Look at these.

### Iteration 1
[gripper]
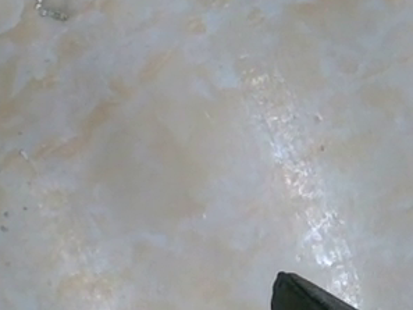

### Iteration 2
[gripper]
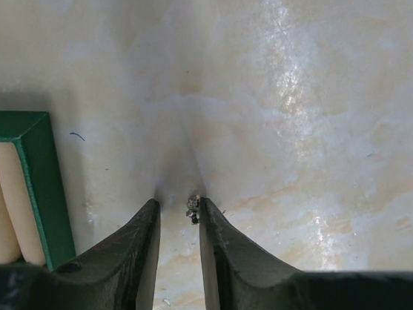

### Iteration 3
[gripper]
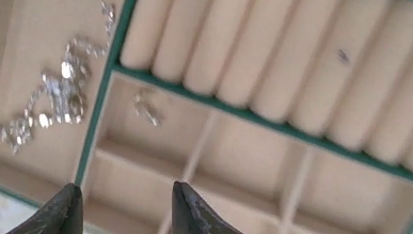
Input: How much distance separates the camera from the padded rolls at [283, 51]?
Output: I'd say 19.6 cm.
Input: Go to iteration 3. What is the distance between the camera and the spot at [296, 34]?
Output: Looks like 19.3 cm.
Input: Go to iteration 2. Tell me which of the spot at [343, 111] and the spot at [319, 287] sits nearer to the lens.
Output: The spot at [319, 287] sits closer.
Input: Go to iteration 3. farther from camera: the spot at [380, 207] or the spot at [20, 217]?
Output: I think the spot at [20, 217].
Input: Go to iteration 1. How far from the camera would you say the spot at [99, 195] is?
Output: Close to 29.7 cm.
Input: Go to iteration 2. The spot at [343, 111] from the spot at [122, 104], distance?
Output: ~8.9 cm
